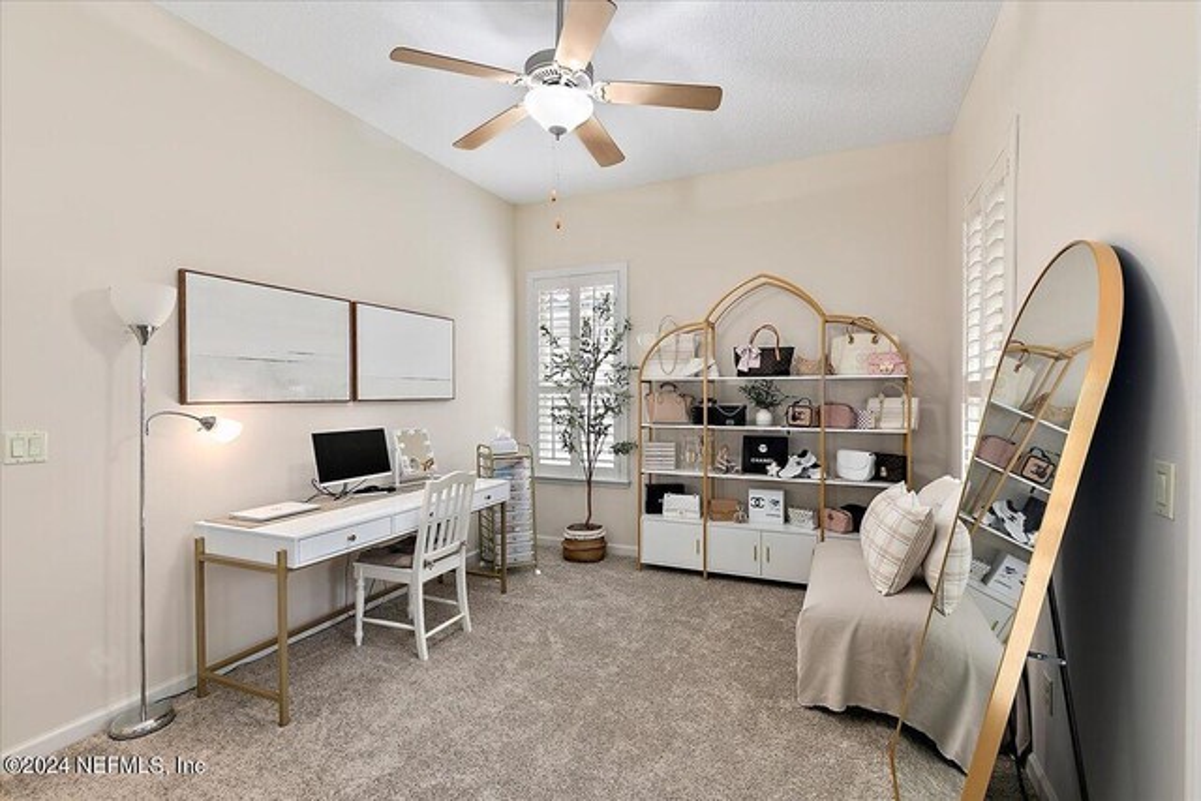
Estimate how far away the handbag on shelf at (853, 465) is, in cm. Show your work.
Edge pixels: (835, 464), (875, 464)
Actual size: about 26.7 cm
Size in the image = 875 - 835 = 40 px
Focal length: about 580 px
Distance = focal length * actual size / size in the image = 580 * 26.7 / 40 = 387.1 cm
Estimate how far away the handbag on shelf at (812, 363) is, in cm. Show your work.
Edge pixels: (792, 368), (832, 368)
Actual size: about 28.4 cm
Size in the image = 832 - 792 = 40 px
Distance = focal length * actual size / size in the image = 580 * 28.4 / 40 = 411.8 cm
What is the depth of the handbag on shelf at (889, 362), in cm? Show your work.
Edge pixels: (866, 363), (906, 364)
Actual size: about 26.3 cm
Size in the image = sqrt((906 - 866)^2 + (364 - 363)^2) = 40 px
Distance = focal length * actual size / size in the image = 580 * 26.3 / 40 = 381.4 cm
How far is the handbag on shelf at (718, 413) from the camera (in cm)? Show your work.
Edge pixels: (690, 411), (747, 412)
Actual size: about 41.6 cm
Size in the image = sqrt((747 - 690)^2 + (412 - 411)^2) = 57 px
Distance = focal length * actual size / size in the image = 580 * 41.6 / 57 = 423.3 cm
